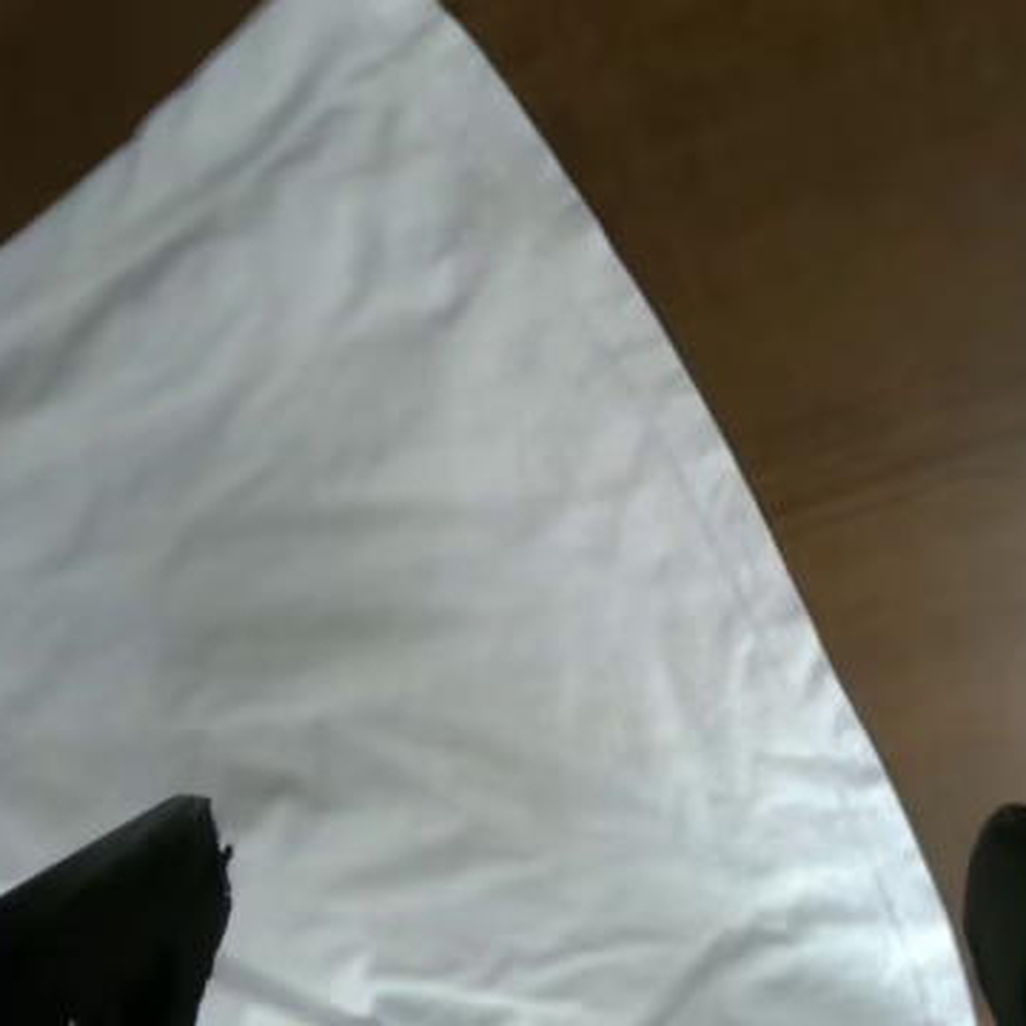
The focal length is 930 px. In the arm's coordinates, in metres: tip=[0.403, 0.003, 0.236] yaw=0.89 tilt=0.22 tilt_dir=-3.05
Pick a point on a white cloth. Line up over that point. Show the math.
White cloth: at (257, 525)
Where the gripper would land: (705, 423)
Gap right in the picture ≈ -0.176 m
Gap up in the picture ≈ -0.048 m
Picture right, in the arm's axes = (cos(yaw), sin(yaw)) = (cos(0.89), sin(0.89)) = (0.629, 0.777)
Picture up, in the arm's axes = (-sin(yaw), cos(yaw)) = (-0.777, 0.629)
Move = gap right × picture right + gap up × picture up = -0.176 × (0.629, 0.777) + (-0.048) × (-0.777, 0.629) = (-0.073, -0.167) m
Goal = tip + move = (0.403, 0.003) + (-0.073, -0.167) = (0.330, -0.164) m
Length of the move = √((-0.073)² + (-0.167)²) = 0.182 m
Lined up already (within 0.02 m)? 0.182 ≥ 0.02, so no
